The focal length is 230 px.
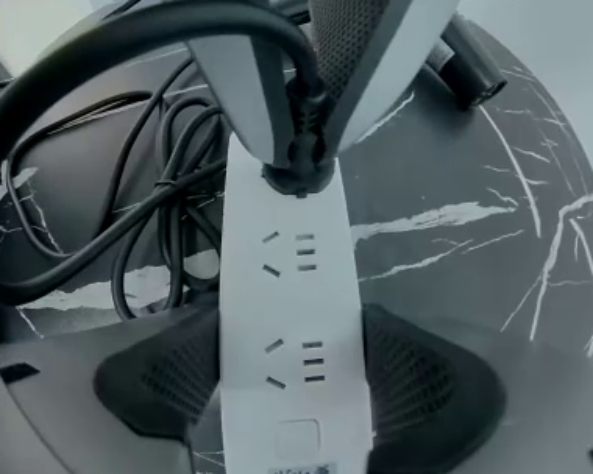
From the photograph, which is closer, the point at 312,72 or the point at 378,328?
the point at 312,72

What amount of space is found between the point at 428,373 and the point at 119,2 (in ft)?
1.711

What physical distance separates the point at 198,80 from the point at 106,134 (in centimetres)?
8.4

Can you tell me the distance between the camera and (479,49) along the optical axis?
0.414ft

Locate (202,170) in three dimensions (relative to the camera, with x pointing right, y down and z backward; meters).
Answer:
(-0.052, -0.034, -0.119)

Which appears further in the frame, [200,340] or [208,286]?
[208,286]

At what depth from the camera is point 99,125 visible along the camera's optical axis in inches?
5.43

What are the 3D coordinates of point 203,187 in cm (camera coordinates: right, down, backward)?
(-5.4, -2.7, -12.8)

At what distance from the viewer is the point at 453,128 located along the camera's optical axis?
15.8 centimetres

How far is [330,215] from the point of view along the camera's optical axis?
10.2 centimetres

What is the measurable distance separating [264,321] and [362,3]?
0.373 ft

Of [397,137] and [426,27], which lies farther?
[397,137]

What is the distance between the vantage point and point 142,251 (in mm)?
117

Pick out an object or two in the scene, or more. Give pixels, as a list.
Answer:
- loose coil (155, 197)

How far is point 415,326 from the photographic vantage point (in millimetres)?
68

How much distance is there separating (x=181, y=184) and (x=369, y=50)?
0.342ft

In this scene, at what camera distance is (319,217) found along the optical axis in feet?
0.335

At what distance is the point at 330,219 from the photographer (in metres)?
0.102
